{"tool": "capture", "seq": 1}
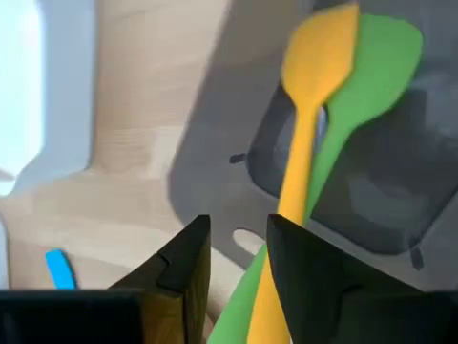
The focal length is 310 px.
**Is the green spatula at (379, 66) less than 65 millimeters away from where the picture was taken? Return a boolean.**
False

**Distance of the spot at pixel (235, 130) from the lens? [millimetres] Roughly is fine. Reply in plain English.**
233 millimeters, roughly.

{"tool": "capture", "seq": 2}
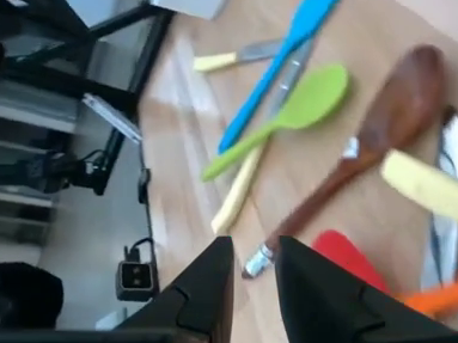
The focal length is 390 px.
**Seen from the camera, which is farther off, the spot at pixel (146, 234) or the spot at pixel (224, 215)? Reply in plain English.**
The spot at pixel (146, 234) is more distant.

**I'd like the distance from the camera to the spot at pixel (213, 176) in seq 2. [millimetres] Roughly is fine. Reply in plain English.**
Close to 402 millimeters.

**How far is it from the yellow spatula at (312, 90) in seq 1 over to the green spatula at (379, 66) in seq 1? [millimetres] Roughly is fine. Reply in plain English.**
Looks like 35 millimeters.

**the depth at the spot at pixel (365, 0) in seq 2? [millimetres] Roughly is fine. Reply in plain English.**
Close to 282 millimeters.

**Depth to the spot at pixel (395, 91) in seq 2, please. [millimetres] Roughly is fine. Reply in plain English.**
Maybe 219 millimeters.

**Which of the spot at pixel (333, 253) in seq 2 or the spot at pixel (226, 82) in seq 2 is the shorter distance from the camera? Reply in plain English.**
The spot at pixel (333, 253) in seq 2 is nearer.

